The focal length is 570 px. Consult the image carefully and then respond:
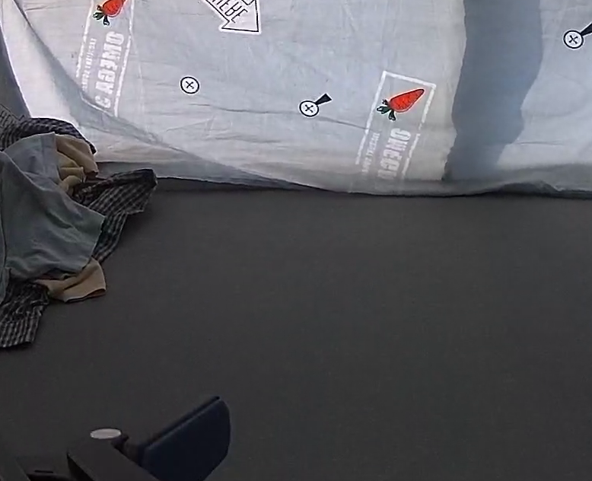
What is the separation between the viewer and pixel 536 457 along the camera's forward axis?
0.44 meters

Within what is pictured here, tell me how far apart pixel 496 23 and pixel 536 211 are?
0.30 metres

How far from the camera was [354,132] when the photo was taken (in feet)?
2.85

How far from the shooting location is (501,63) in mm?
772

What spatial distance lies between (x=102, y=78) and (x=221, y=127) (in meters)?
0.22

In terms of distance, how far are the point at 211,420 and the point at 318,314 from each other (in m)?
0.51

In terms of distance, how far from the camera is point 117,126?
3.004 ft

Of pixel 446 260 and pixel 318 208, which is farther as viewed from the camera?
pixel 318 208

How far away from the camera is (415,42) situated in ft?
2.56

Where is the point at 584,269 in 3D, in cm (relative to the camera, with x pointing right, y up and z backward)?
(37.8, -3.7, -68.2)

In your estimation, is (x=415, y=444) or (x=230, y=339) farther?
(x=230, y=339)

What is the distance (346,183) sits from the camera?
908mm

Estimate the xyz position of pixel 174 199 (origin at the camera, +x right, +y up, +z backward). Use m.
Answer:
(-0.202, 0.067, -0.926)

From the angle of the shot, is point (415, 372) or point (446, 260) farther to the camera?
point (446, 260)

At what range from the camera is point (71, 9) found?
815mm

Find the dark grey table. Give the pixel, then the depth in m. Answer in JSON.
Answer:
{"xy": [417, 322], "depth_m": 0.618}

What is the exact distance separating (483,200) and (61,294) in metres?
0.64

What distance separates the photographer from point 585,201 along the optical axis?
848 mm
